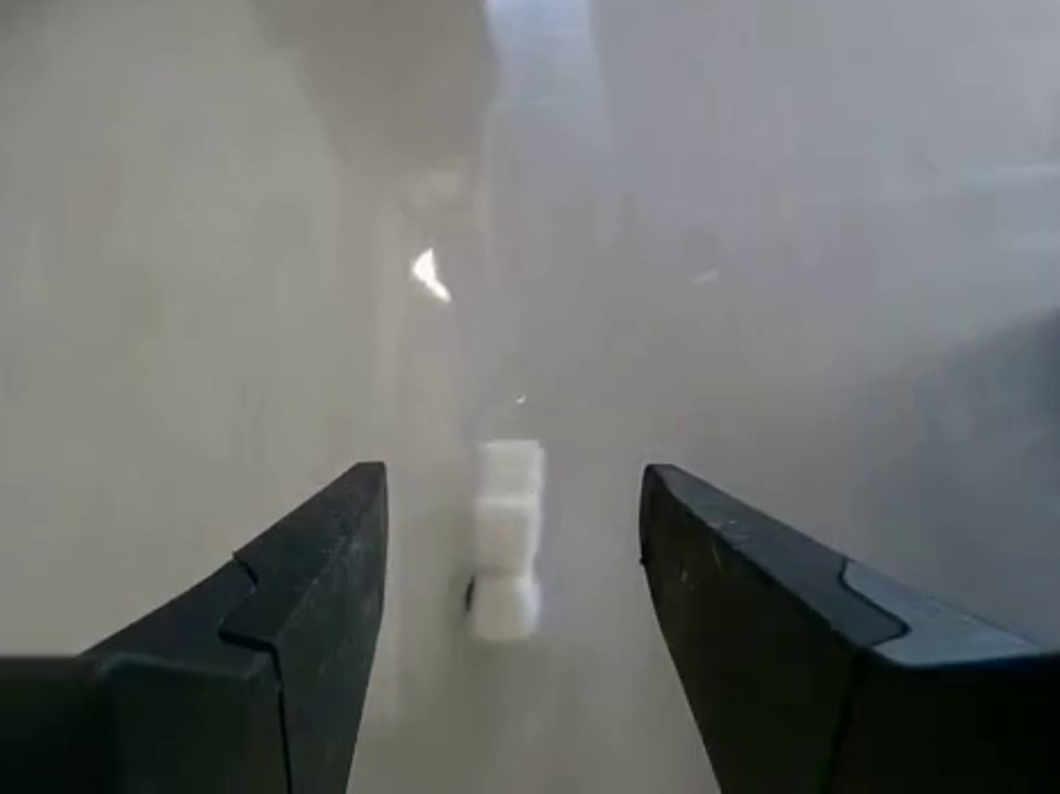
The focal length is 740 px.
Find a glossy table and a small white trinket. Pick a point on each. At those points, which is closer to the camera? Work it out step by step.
Glossy table: at (14, 271), depth ~ 19.8 cm
Small white trinket: at (508, 535), depth ~ 14.5 cm
Comparison: 14.5 < 19.8
Closer to the camera: small white trinket
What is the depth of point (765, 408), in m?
0.147
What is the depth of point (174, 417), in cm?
17.0
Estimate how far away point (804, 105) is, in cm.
17.7
